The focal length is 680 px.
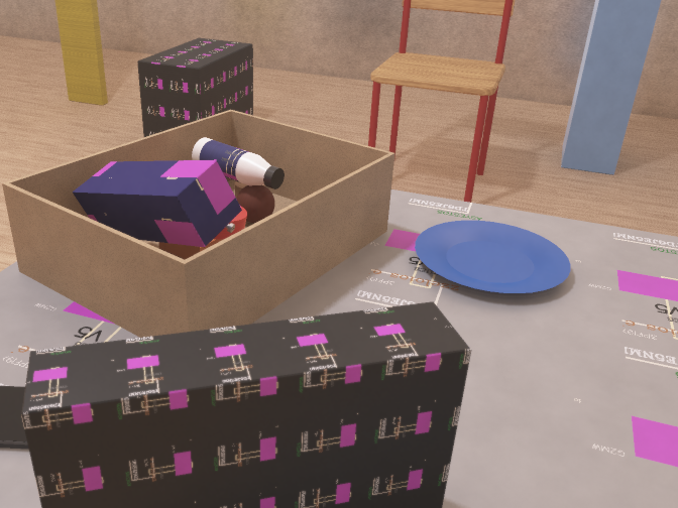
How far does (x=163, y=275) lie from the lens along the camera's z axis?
2.167ft

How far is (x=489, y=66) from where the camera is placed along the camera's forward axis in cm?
260.5

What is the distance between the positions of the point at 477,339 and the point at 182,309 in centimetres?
32.8

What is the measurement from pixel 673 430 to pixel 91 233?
60.8 centimetres

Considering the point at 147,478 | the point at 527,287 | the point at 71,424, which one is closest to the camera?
the point at 71,424

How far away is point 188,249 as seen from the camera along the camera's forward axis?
865mm

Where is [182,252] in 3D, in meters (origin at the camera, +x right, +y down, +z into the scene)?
(-0.205, -0.002, 0.874)

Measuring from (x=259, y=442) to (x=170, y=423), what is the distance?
0.061 m

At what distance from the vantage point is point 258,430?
420 millimetres

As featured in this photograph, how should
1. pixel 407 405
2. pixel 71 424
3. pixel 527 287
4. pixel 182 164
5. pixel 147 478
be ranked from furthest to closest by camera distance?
1. pixel 527 287
2. pixel 182 164
3. pixel 407 405
4. pixel 147 478
5. pixel 71 424

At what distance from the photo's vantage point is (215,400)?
39.8cm

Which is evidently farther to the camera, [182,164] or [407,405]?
[182,164]

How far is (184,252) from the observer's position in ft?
2.861

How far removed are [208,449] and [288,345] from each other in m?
0.081

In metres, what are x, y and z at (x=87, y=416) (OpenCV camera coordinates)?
(-0.142, 0.092, 0.376)

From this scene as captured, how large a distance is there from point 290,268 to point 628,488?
1.345 feet

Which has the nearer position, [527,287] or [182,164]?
[182,164]

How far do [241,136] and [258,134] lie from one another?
37 millimetres

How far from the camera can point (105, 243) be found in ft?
2.290

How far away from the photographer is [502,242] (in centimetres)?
96.7

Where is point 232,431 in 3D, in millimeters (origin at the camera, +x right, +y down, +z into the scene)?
(-65, 110, 414)

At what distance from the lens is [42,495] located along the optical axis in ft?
1.291
